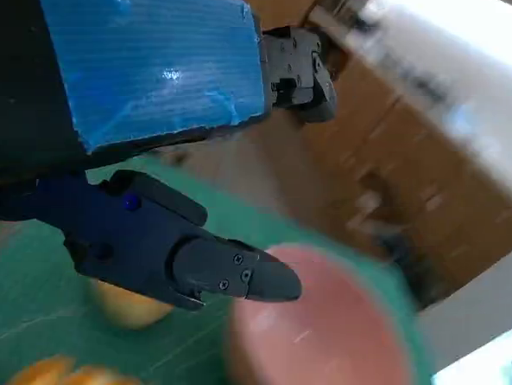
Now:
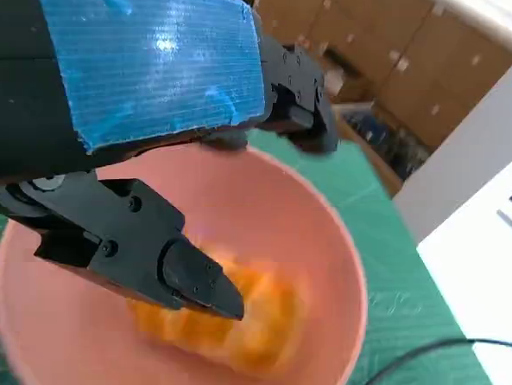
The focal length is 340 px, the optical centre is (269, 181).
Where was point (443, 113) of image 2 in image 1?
[467, 255]
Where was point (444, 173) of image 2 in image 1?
[463, 314]
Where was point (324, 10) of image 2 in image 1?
[372, 139]
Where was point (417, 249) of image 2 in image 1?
[439, 375]
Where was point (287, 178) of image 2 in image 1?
[367, 296]
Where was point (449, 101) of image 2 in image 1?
[474, 245]
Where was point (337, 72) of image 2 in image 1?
[373, 193]
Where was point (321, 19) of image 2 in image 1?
[368, 145]
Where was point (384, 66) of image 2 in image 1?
[417, 199]
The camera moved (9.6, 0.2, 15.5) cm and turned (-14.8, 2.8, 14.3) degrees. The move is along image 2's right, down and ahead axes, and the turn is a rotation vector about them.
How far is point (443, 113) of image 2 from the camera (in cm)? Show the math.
In image 1: (467, 255)
Lens distortion: small
Without the rotation = (467, 255) rotated by (14.8, -2.8, -14.3) degrees = (446, 119)
Disparity in y = 119 − 113 = 6 px, too small to triangulate
Estimated depth ≈ 157.8 cm
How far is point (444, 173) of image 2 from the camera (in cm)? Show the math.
In image 1: (463, 314)
Lens distortion: small
Without the rotation = (463, 314) rotated by (14.8, -2.8, -14.3) degrees = (448, 174)
Disparity in x = 448 − 444 = 4 px, too small to triangulate
Estimated depth ≈ 86.0 cm
